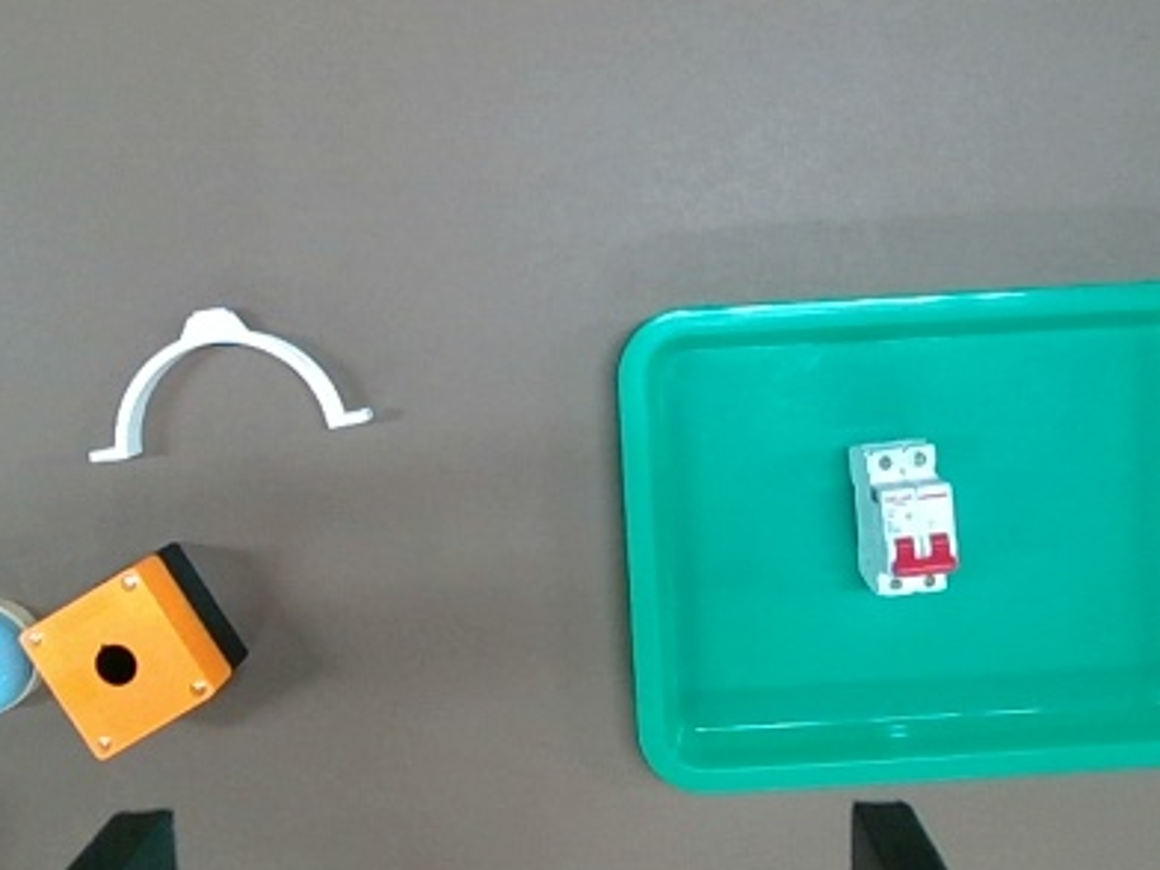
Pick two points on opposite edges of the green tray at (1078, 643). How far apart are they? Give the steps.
Real size ≈ 26.0 cm
Opposite edges: (929, 297), (955, 776)
Size in pixels = √((955 - 929)² + (776 - 297)²) = 480 px
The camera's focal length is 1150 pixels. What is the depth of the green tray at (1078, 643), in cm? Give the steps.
Depth = focal length × real size / size in pixels = 1150 × 26.0 / 480 = 62.3 cm
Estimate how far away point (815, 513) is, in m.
0.633
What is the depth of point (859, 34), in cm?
60.7
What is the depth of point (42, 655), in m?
0.578
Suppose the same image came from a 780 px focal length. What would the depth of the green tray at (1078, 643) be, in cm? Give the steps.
Depth = focal length × real size / size in pixels = 780 × 26.0 / 480 = 42.2 cm
